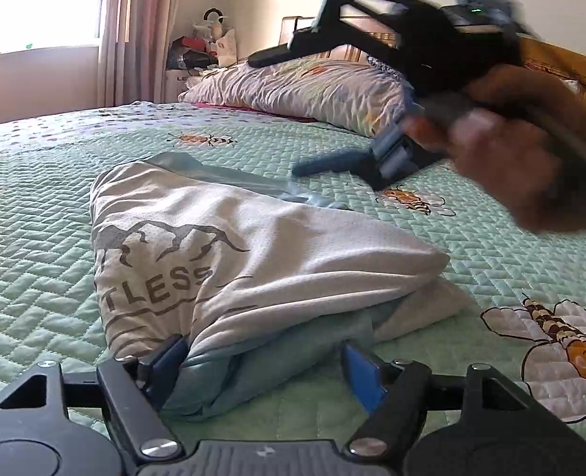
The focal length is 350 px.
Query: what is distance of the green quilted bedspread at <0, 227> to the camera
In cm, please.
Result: 23.7 cm.
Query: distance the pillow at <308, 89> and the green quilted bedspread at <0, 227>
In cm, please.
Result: 100.4 cm.
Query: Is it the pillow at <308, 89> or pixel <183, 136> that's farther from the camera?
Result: The pillow at <308, 89>.
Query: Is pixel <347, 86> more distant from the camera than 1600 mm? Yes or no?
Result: No.
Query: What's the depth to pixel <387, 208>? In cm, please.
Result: 40.2 cm.
